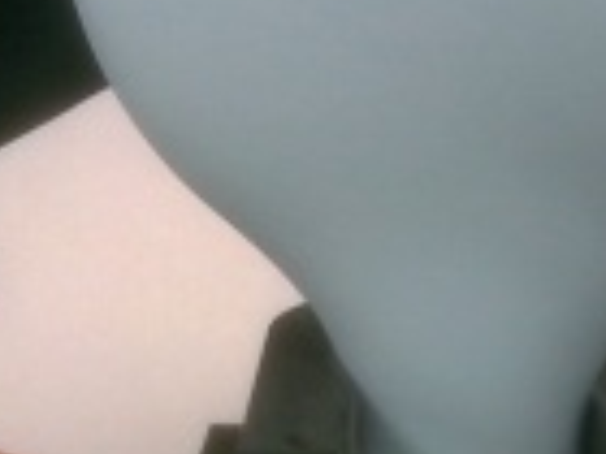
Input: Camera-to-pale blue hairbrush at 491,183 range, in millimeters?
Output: About 75 millimetres.
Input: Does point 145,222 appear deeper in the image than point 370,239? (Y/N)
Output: Y.
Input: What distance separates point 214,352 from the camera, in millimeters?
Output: About 299 millimetres.
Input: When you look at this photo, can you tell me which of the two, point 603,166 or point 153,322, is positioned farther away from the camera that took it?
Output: Point 153,322.
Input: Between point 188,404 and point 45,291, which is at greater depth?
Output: Point 45,291.
